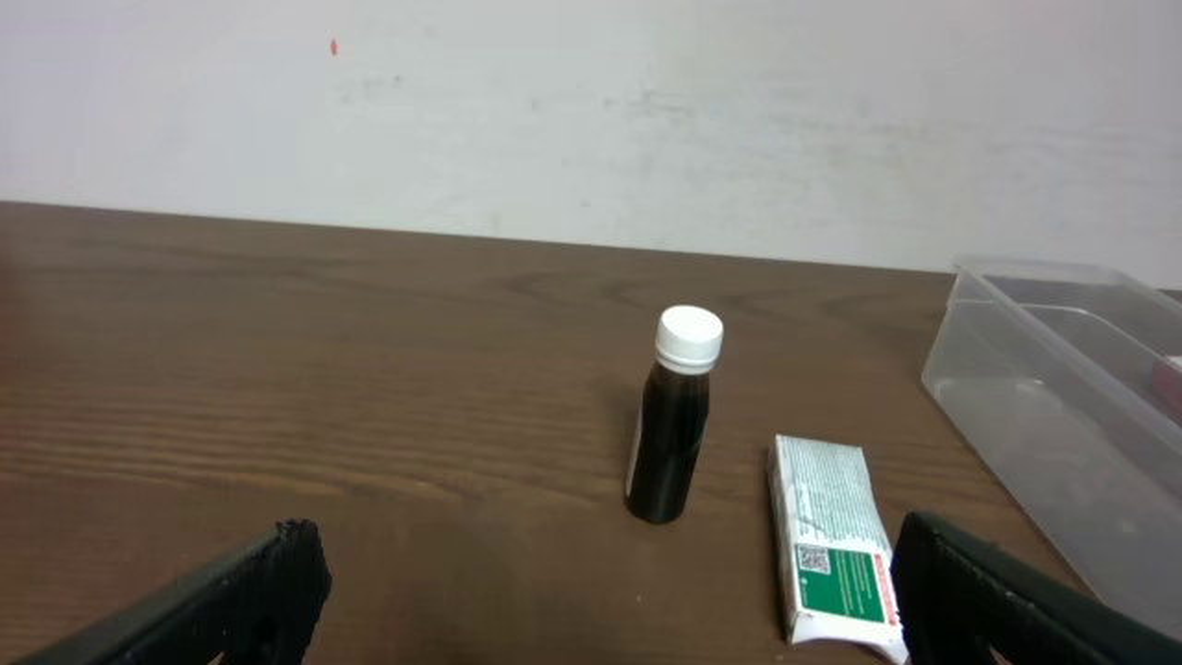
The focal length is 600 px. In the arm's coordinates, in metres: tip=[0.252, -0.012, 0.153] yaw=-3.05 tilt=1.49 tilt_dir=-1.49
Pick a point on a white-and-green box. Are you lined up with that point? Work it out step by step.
White-and-green box: pixel (839, 568)
Going straight down, the gripper lands: below the picture
Error right in the picture ≈ 0.124 m
Error up in the picture ≈ 0.109 m
Picture right, in the arm's axes = (cos(yaw), sin(yaw)) = (cos(-3.05), sin(-3.05)) = (-0.996, -0.091)
Picture up, in the arm's axes = (-sin(yaw), cos(yaw)) = (0.091, -0.996)
Move = error right * picture right + error up * picture up = 0.124 * (-0.996, -0.091) + 0.109 * (0.091, -0.996) = (-0.114, -0.120) m
Goal = tip + move = (0.252, -0.012) + (-0.114, -0.120) = (0.138, -0.132) m
Distance to move = sqrt((-0.114)^2 + (-0.120)^2) = 0.166 m
Lined up (within 0.02 m)? 0.166 >= 0.02, so no
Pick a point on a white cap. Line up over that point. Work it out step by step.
White cap: pixel (689, 337)
Going straight down, the gripper lands: below the picture
Error right in the picture ≈ 0.048 m
Error up in the picture ≈ 0.163 m
Picture right, in the arm's axes = (cos(yaw), sin(yaw)) = (cos(-3.05), sin(-3.05)) = (-0.996, -0.091)
Picture up, in the arm's axes = (-sin(yaw), cos(yaw)) = (0.091, -0.996)
Move = error right * picture right + error up * picture up = 0.048 * (-0.996, -0.091) + 0.163 * (0.091, -0.996) = (-0.033, -0.167) m
Goal = tip + move = (0.252, -0.012) + (-0.033, -0.167) = (0.219, -0.179) m
Distance to move = sqrt((-0.033)^2 + (-0.167)^2) = 0.170 m
Already lined up (within 0.02 m)? 0.170 >= 0.02, so no
